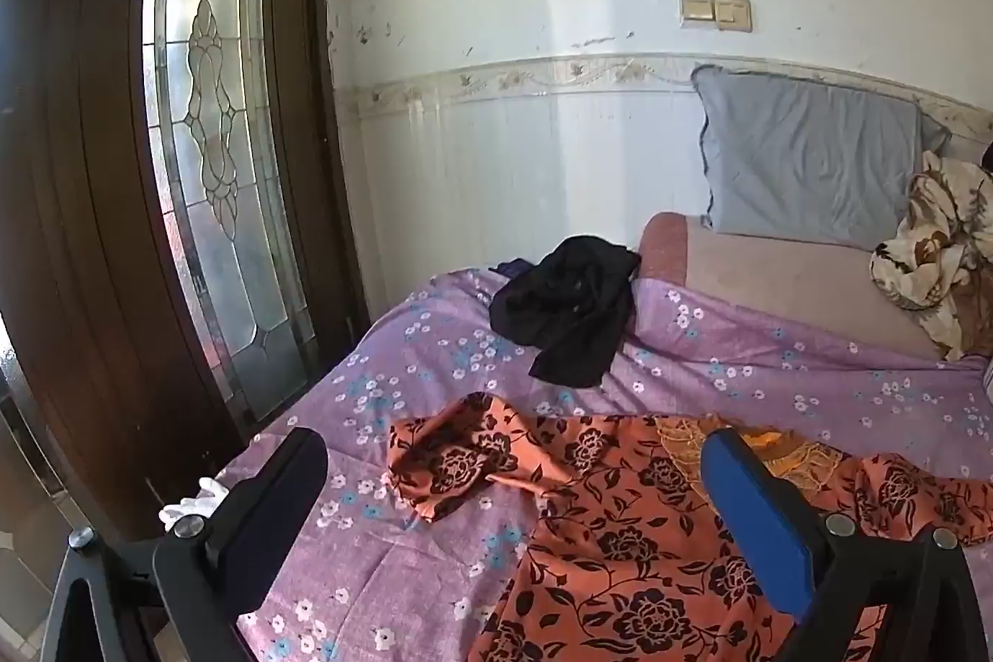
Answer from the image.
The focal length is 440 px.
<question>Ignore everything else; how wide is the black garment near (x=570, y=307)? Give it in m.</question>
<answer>0.241 metres</answer>
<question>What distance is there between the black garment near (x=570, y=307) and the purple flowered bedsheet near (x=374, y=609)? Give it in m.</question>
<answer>0.627 metres</answer>
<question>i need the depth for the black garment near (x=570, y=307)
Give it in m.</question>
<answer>0.842 metres</answer>
